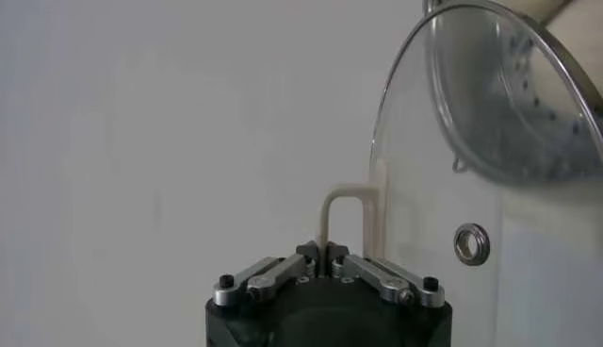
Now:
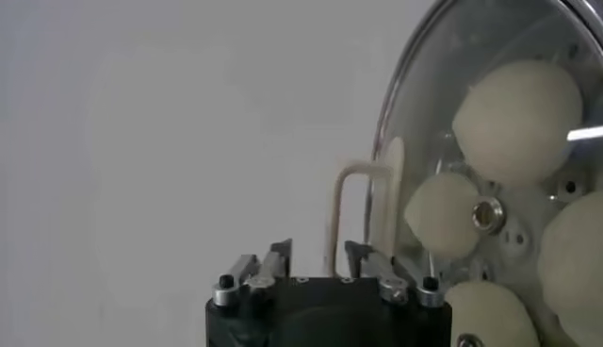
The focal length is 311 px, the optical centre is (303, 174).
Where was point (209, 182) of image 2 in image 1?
[239, 69]
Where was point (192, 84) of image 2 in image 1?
out of view
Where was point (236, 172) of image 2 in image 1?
[265, 53]
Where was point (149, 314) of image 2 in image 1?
[204, 211]
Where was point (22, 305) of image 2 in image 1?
[89, 218]
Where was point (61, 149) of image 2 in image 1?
[86, 60]
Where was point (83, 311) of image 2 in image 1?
[143, 217]
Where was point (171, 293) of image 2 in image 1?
[222, 188]
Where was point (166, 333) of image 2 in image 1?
[224, 227]
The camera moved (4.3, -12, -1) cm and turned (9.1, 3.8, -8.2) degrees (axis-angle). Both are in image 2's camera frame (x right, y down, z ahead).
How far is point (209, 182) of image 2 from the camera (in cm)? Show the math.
In image 1: (239, 69)
Lens distortion: small
Without the rotation = (239, 69) rotated by (-9.1, -3.8, 8.2) degrees = (232, 111)
Shift in y = 111 − 182 = -71 px
Pixels from centre = 111 − 174 = -63 px
Depth = (focal length × move down − pixels from centre × move ahead) / shift = (311 × (-12) − (-63) × (-1)) / (-71) = (-3732 − 63) / (-71) = -3795 / (-71) = 53.5 cm
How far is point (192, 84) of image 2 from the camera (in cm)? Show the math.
In image 1: out of view, so can't triangulate
Depth ≈ 52.6 cm
